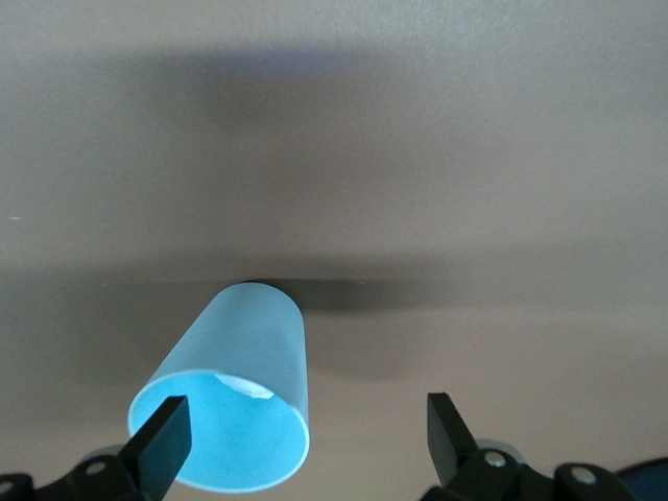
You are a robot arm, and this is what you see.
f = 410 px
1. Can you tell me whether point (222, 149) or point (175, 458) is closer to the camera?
Point (175, 458).
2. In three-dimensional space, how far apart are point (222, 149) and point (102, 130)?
5.9cm.
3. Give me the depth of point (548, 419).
27.3cm.
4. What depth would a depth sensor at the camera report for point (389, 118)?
18.8cm.
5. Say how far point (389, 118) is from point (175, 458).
16.3cm.
